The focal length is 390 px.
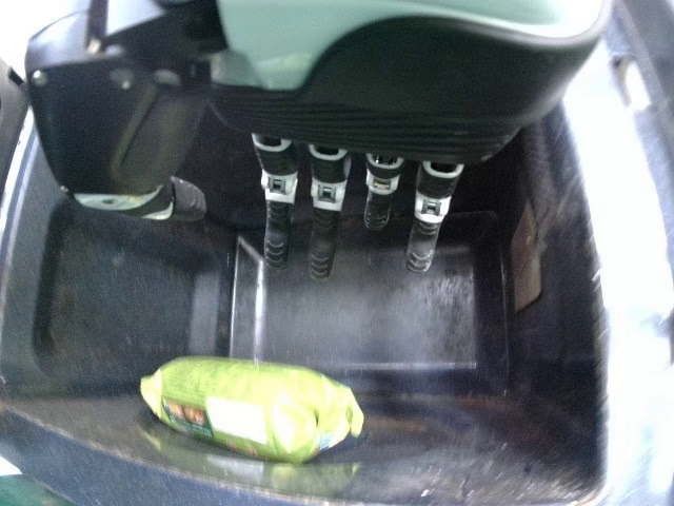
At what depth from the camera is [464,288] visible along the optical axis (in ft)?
1.28

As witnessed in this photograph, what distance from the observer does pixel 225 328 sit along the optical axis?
431mm

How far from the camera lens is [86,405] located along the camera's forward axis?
21.0 cm

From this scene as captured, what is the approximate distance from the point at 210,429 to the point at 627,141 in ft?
0.77

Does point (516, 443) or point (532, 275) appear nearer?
point (516, 443)

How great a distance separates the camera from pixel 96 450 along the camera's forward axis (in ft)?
0.45

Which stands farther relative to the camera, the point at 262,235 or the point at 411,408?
the point at 262,235

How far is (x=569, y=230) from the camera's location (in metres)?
0.13

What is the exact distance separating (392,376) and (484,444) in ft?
0.72

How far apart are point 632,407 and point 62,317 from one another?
12.87 inches

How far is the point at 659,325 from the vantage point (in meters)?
0.10

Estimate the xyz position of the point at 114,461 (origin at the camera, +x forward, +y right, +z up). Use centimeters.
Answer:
(13.2, -10.7, -9.1)

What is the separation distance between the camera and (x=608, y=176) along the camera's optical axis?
0.11 meters

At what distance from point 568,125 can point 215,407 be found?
0.696 ft

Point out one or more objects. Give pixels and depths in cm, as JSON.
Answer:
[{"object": "pack", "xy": [254, 409], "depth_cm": 18.7}]

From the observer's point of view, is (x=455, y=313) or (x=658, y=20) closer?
(x=658, y=20)

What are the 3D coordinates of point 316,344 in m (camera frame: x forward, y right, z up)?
(0.427, -0.055, -0.108)

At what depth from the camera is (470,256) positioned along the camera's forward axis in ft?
1.29
